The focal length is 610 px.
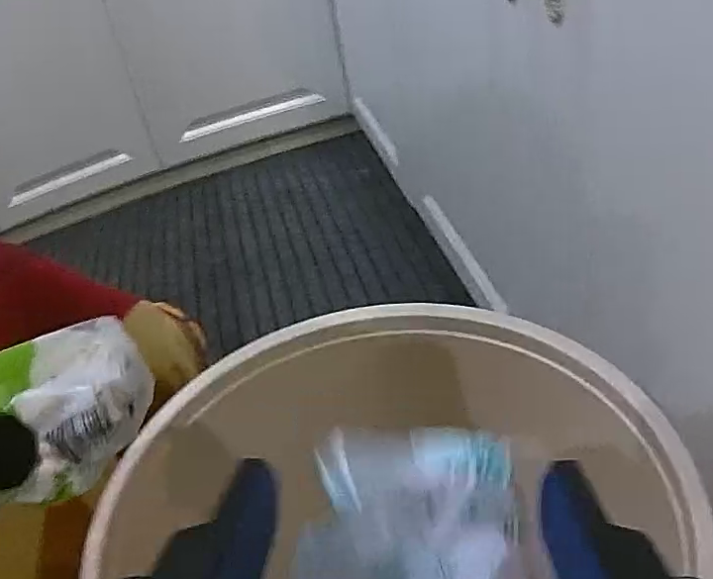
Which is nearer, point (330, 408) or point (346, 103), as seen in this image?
point (330, 408)

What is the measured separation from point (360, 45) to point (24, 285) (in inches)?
36.22

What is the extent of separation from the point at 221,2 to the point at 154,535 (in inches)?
46.62

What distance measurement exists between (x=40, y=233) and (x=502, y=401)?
1.39m

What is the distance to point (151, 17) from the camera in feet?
3.80

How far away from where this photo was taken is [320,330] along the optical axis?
12.51 inches

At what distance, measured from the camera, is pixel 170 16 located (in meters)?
1.17

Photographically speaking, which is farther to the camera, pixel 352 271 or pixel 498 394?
pixel 352 271

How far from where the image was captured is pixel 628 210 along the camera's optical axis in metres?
0.39

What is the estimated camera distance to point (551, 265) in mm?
564

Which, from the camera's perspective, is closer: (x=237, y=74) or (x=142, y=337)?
(x=142, y=337)

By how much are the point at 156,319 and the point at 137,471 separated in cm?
22.2

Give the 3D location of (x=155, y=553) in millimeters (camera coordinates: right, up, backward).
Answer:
(-100, -127, -267)

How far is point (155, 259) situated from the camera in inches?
47.76

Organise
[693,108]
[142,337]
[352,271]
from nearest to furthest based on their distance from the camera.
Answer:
1. [693,108]
2. [142,337]
3. [352,271]

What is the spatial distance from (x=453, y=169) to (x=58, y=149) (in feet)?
3.21

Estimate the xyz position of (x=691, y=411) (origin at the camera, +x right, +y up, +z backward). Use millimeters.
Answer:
(230, -82, -369)

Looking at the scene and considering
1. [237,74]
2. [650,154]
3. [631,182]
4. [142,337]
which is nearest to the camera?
[650,154]

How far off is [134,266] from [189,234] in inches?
5.39

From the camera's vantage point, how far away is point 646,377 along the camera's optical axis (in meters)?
0.42

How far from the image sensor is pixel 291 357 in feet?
1.05

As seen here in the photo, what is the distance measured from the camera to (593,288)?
48.2 centimetres

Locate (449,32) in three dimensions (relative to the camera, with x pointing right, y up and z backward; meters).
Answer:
(0.098, 0.285, -0.627)
